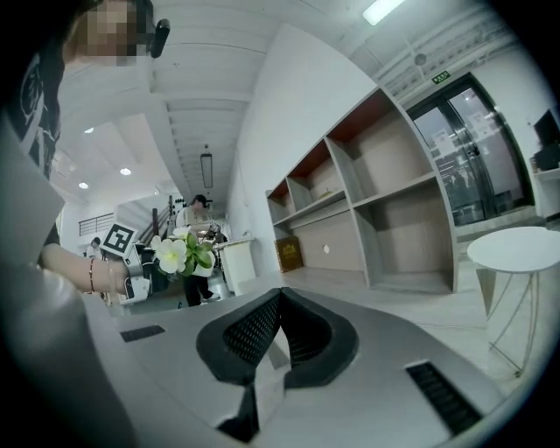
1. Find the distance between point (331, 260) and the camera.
0.671 metres, roughly.
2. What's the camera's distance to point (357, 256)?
I'd say 0.528 metres.
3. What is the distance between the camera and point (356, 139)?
I'd say 0.435 metres.
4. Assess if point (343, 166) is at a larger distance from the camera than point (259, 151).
No
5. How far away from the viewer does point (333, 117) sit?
The camera is 0.499 metres from point (333, 117).
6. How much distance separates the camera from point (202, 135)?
Estimated at 1.797 metres.
